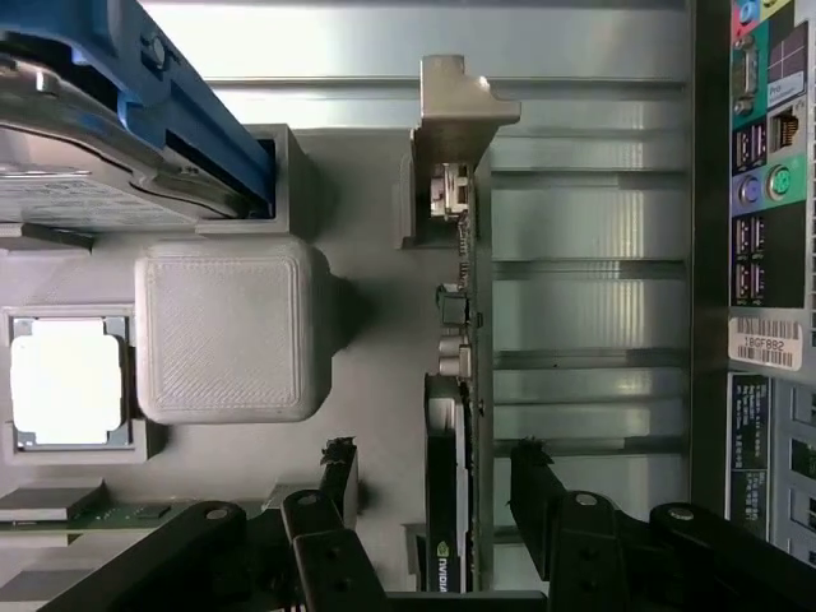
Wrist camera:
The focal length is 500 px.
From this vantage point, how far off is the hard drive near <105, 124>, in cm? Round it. 9 cm
